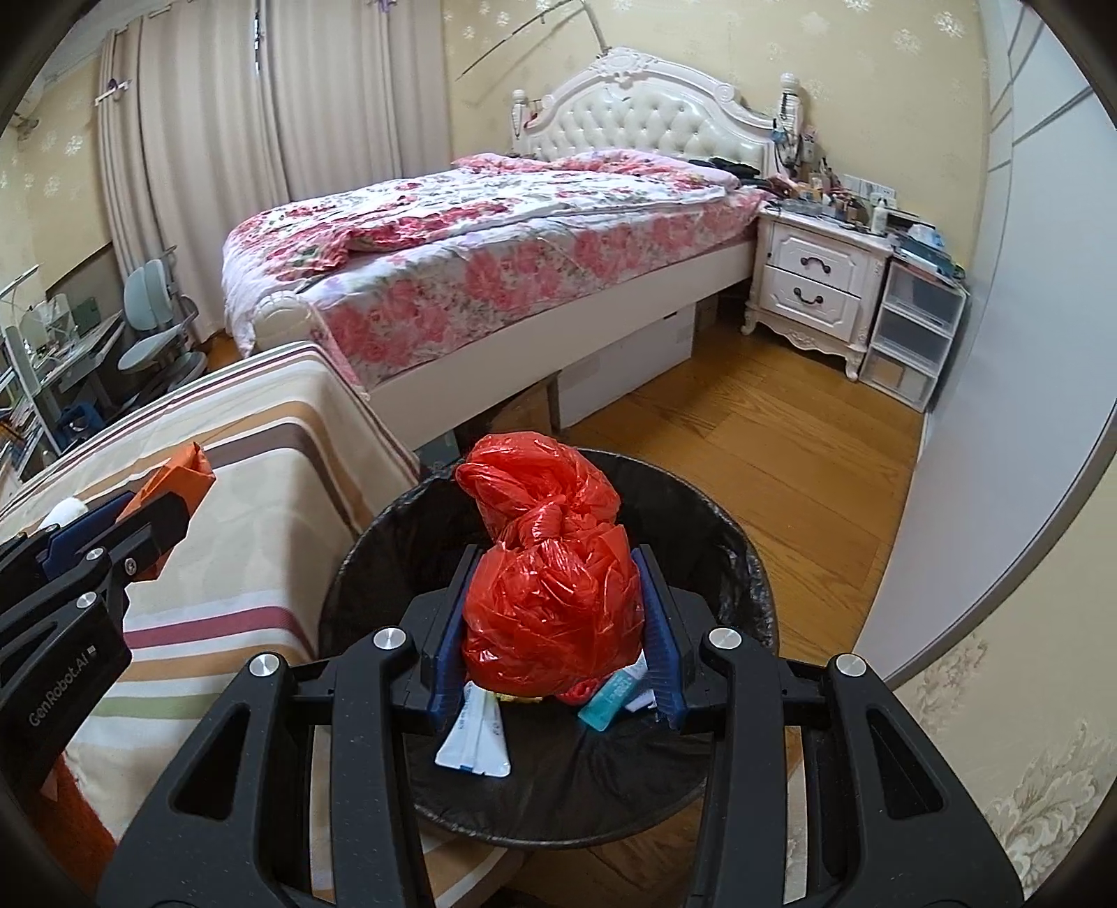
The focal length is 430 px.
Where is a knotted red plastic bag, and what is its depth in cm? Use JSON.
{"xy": [552, 600], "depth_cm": 8.5}
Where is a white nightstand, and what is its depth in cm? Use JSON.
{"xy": [820, 275], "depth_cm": 126.6}
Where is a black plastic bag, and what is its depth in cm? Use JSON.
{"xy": [579, 786], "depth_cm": 18.7}
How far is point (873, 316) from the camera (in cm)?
120.7
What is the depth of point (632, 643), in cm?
8.9
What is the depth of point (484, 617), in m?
0.08
